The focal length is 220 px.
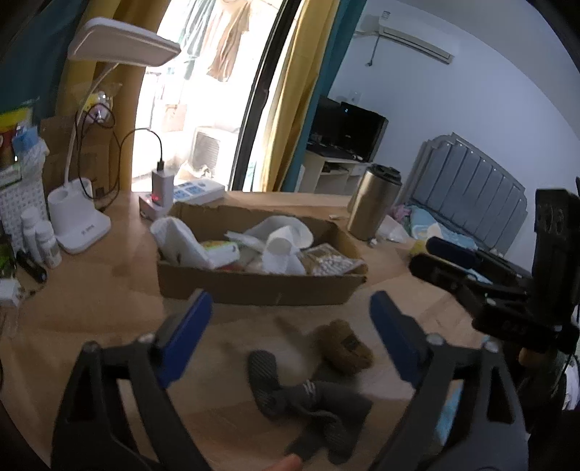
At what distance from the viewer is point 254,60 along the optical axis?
3.572ft

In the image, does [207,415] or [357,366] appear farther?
[357,366]

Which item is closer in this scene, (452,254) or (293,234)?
(452,254)

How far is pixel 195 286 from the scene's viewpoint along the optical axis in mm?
222

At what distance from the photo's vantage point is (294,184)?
130.7 cm

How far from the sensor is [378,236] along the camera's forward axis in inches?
19.83

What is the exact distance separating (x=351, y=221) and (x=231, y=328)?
14.21 inches

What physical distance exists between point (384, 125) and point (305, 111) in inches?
40.88

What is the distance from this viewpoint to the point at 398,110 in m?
1.694

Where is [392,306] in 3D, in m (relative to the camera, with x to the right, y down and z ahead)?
(0.049, 0.034, 0.093)

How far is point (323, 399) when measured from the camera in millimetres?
158

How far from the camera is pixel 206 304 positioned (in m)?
0.106

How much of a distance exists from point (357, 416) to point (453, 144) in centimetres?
230.5

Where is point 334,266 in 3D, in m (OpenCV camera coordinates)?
(0.060, 0.042, 0.287)

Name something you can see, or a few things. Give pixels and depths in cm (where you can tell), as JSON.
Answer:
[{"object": "shallow torn cardboard box", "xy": [254, 286], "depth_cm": 23.6}, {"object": "light wooden table", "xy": [91, 301]}, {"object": "small brown fuzzy sock roll", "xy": [344, 348], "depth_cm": 21.0}]

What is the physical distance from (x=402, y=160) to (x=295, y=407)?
7.315 feet

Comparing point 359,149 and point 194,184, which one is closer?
point 194,184

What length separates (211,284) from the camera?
221 millimetres
